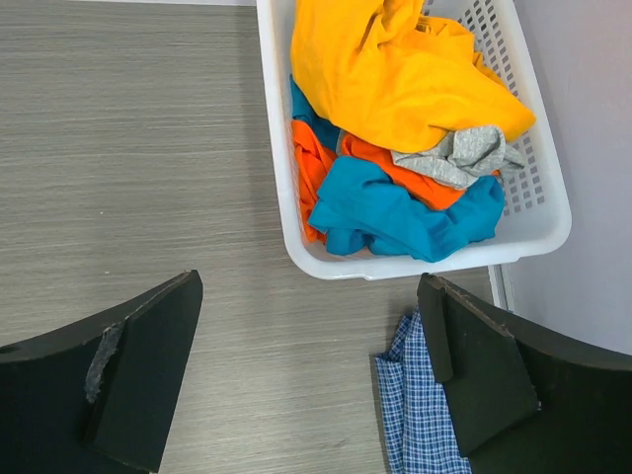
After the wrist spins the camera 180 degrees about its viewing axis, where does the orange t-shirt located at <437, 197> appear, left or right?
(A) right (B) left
B
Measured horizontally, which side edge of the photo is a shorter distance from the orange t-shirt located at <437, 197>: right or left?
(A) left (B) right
B
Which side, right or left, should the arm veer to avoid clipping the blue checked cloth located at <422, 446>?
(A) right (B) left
B
